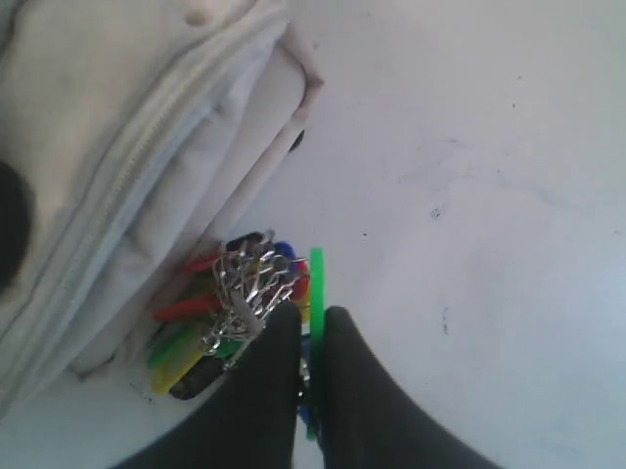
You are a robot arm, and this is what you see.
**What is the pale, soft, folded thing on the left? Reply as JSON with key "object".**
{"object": "fabric item"}

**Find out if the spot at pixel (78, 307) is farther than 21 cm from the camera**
No

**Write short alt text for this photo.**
A dark gripper reaches over a bunch of colourful pieces with metal rings beside a pale fabric item on a white surface.

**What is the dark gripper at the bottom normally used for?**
Grasping and picking up objects

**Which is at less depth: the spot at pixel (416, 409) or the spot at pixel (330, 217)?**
spot at pixel (416, 409)

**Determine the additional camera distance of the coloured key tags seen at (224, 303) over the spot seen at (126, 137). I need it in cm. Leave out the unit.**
13.5

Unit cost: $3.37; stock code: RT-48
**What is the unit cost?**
The unit cost is $3.37.

